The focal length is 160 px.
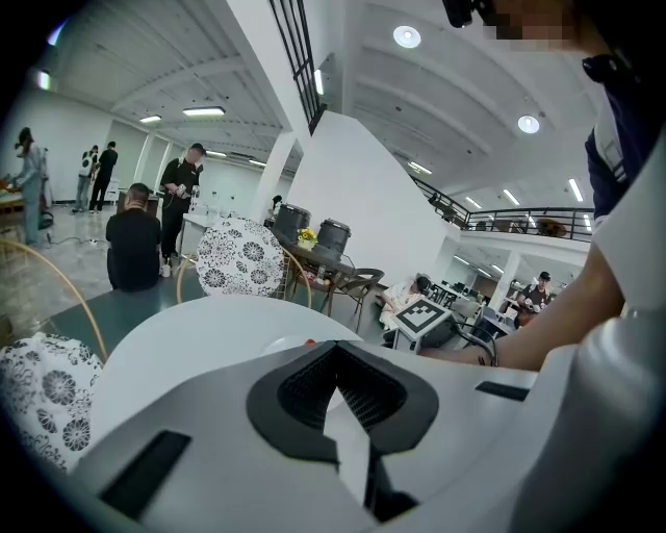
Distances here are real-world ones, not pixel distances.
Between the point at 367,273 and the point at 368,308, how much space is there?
2.379ft

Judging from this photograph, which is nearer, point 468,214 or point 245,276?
point 245,276

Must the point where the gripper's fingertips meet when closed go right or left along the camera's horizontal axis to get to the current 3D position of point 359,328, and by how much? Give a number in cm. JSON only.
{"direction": "right", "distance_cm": 26.8}

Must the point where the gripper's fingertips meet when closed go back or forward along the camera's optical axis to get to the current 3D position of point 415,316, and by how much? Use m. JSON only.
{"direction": "forward", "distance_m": 0.082}

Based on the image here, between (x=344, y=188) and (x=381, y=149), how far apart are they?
1.248m

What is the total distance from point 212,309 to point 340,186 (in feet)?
10.853

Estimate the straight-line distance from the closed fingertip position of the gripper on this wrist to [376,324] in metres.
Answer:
1.951

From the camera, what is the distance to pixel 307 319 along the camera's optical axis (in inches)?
14.97

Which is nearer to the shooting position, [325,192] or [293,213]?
[293,213]

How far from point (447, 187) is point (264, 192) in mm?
7061

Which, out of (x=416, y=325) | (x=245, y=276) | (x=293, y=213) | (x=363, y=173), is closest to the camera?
(x=416, y=325)

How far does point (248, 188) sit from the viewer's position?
14.771ft

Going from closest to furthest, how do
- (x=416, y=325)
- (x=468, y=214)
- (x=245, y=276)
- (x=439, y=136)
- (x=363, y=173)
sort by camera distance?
1. (x=416, y=325)
2. (x=245, y=276)
3. (x=363, y=173)
4. (x=439, y=136)
5. (x=468, y=214)

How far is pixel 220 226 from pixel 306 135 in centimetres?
333.6

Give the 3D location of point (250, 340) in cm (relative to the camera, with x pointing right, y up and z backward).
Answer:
(-15.7, -14.0, -25.7)

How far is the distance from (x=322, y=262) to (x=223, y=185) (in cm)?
554.5

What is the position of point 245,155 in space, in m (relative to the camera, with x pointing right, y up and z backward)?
(-2.921, 3.618, -4.114)

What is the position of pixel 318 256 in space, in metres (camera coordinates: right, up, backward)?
(-0.132, 0.081, -1.321)

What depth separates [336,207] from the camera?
123.59 inches

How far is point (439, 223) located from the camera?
332.4 centimetres

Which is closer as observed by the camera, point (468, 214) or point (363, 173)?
point (363, 173)

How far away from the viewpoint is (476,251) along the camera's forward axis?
488.6 centimetres

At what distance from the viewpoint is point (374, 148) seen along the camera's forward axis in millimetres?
2886

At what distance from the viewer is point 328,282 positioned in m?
1.592

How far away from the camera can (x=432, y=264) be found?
11.695 ft

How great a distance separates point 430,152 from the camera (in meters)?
4.305

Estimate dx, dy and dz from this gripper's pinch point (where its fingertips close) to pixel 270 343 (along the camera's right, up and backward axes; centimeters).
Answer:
(-13.2, -9.5, -16.4)
